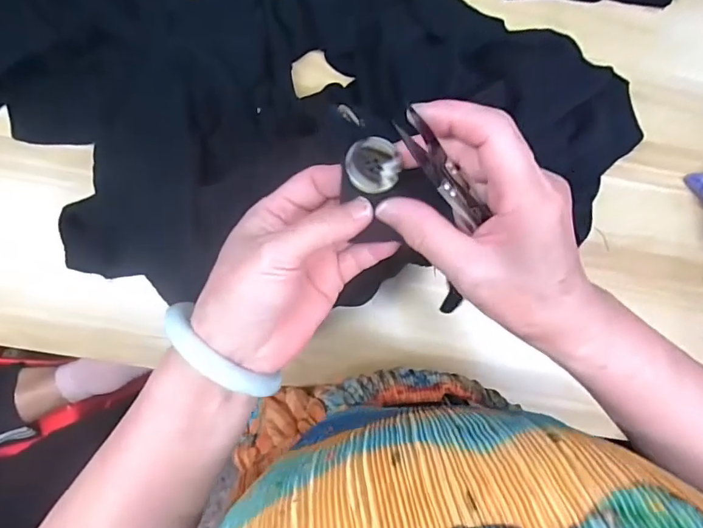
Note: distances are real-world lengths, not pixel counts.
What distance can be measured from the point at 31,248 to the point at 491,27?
1.894 ft

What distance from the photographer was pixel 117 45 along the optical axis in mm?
494

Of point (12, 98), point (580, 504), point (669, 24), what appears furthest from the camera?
point (669, 24)

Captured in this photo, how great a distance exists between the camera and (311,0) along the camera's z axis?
0.530 metres

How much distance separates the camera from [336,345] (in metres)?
0.584

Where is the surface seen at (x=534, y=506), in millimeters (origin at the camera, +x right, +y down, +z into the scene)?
(71, 94, 190)

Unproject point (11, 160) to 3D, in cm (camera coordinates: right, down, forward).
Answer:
(-38.0, -11.6, 54.6)

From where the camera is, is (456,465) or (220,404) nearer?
(456,465)

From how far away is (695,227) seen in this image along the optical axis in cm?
60.5

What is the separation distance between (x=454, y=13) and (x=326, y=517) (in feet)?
1.701

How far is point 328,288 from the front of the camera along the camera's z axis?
27.0 cm

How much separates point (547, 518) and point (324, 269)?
6.06 inches

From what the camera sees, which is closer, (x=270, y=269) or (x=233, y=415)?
(x=270, y=269)

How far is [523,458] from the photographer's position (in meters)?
0.208

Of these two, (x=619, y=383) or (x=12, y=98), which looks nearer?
(x=619, y=383)

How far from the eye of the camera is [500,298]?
22.5 cm

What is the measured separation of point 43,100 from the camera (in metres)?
0.509

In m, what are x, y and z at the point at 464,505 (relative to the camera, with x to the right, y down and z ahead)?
(0.045, 0.096, 0.195)

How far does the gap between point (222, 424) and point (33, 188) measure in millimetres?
459

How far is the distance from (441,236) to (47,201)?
516mm

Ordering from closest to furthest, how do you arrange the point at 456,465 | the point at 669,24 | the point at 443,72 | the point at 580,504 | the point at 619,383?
the point at 580,504 → the point at 456,465 → the point at 619,383 → the point at 443,72 → the point at 669,24

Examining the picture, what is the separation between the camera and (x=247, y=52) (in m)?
0.488

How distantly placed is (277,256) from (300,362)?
0.363m
